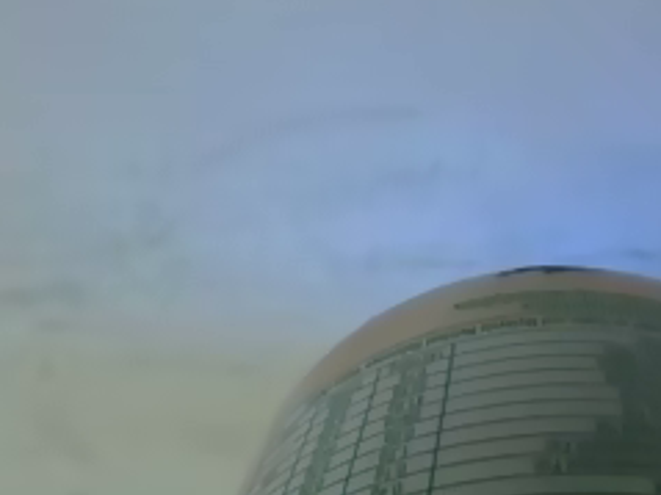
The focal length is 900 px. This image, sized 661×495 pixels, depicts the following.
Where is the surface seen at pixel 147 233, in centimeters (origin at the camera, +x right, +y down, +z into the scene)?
(-3.8, -0.3, 21.0)

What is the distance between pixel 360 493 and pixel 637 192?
113mm

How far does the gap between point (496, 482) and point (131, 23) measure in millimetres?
130

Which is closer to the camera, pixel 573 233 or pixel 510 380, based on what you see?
pixel 510 380

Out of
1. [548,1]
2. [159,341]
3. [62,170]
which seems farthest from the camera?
[159,341]

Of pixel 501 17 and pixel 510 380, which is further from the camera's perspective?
pixel 501 17

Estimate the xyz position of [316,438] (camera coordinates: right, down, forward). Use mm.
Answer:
(-1, 18, 88)

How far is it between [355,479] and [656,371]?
29 millimetres

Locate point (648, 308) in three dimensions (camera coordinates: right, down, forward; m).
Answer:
(0.032, 0.006, 0.088)

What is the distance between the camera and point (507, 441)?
0.07m

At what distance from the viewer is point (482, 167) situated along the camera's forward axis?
17.4 centimetres

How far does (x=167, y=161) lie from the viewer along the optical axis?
0.641ft

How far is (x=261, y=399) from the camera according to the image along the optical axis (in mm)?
239

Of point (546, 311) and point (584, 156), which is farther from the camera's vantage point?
point (584, 156)

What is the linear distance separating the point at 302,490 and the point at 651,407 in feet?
0.10

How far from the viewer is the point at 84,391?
253 millimetres

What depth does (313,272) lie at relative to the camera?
0.672 feet

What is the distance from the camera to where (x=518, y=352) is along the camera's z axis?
0.08m

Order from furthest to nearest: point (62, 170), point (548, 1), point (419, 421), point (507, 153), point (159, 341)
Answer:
point (159, 341)
point (62, 170)
point (507, 153)
point (548, 1)
point (419, 421)

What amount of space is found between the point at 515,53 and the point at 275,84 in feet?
0.15

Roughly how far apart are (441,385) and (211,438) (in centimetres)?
18.0

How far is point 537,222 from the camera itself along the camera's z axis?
18.0 centimetres

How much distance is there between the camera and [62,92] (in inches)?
7.52
